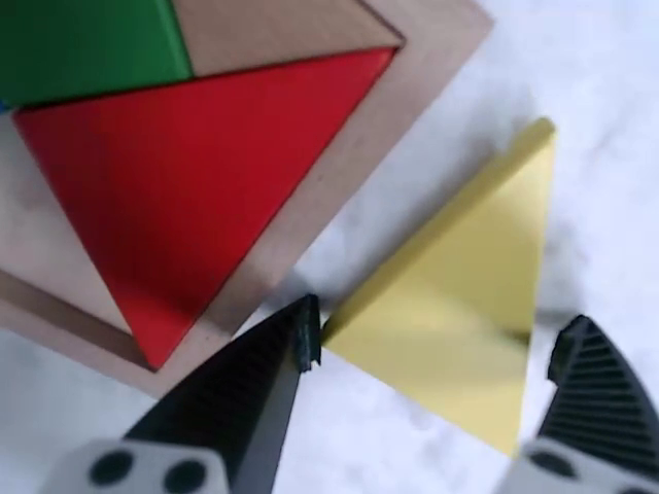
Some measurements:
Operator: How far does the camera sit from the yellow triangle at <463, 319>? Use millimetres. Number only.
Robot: 104
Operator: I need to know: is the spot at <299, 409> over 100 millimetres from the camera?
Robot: Yes
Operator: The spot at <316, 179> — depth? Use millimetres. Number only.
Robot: 88
